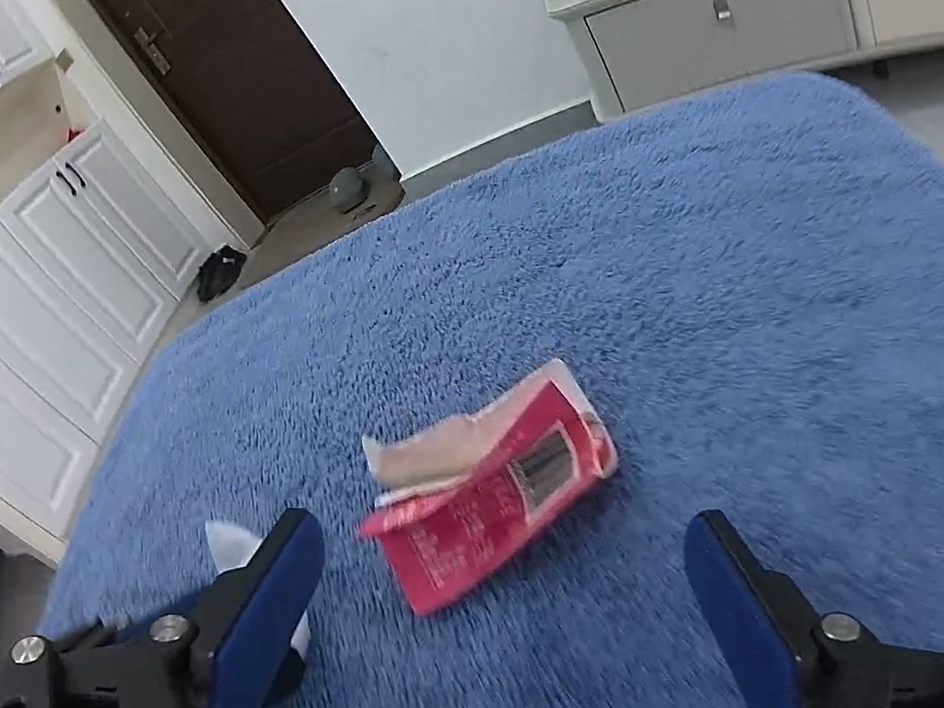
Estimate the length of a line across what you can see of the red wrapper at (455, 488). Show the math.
Actual size ≈ 7.5 cm
Edge pixels: (376, 542), (588, 400)
Size in pixels = √((588 − 376)² + (542 − 400)²) = 255 px
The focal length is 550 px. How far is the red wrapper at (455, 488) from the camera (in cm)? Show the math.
Distance = focal length × actual size / size in pixels = 550 × 7.5 / 255 = 16.2 cm
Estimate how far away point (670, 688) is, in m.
0.108
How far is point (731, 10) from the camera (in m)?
0.839
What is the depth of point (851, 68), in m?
1.042
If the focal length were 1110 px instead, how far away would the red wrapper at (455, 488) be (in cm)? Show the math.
Distance = focal length × actual size / size in pixels = 1110 × 7.5 / 255 = 32.6 cm
